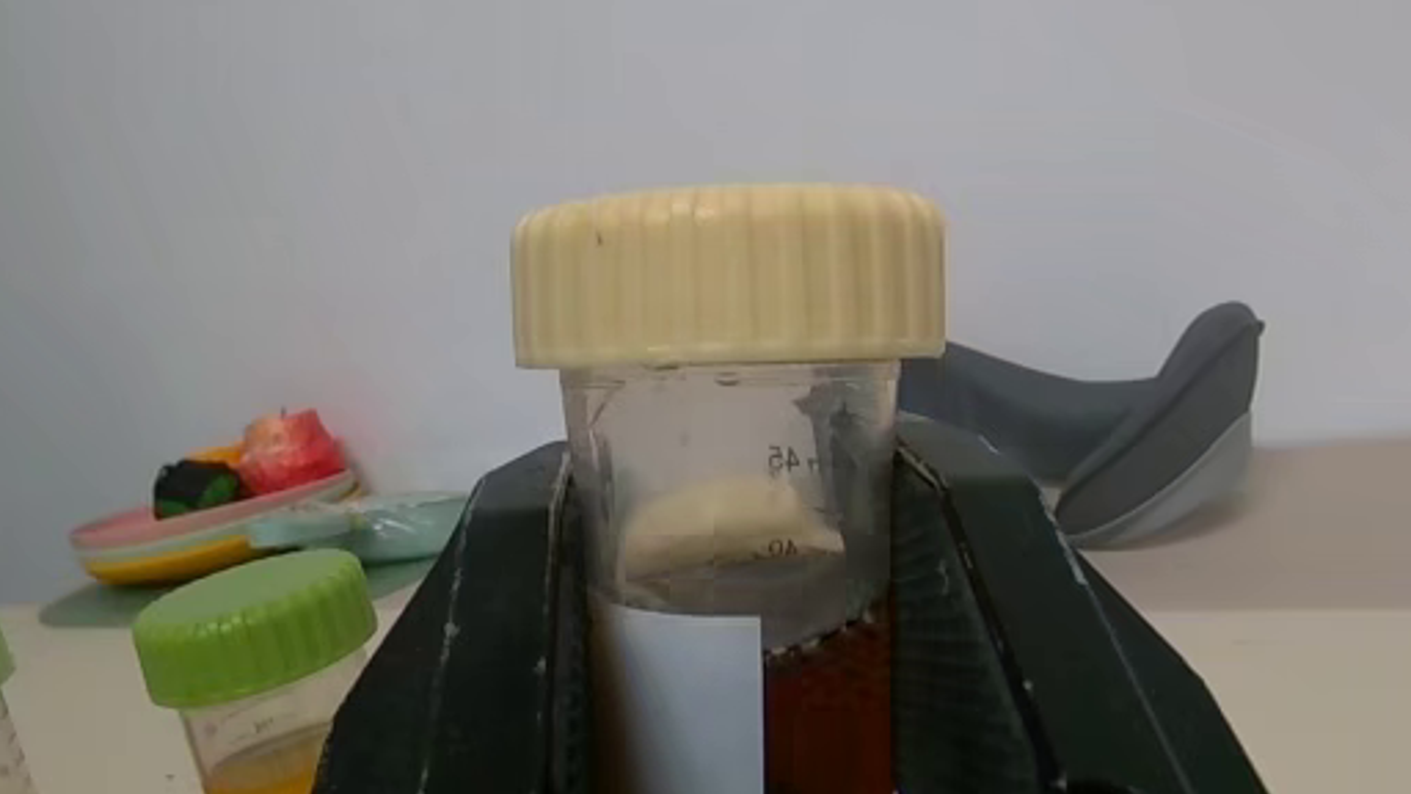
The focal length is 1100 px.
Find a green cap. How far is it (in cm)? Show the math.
Pixel: (260, 624)
Endpoints: (142, 660), (367, 595)
Size in pixels = √((367 - 142)² + (660 - 595)²) = 234 px
Physical size ≈ 3.2 cm
Depth = focal length · physical size / size in pixels = 1100 · 3.2 / 234 = 15.0 cm
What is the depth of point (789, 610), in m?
0.075
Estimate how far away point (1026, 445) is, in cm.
50.7
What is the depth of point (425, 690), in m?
0.063
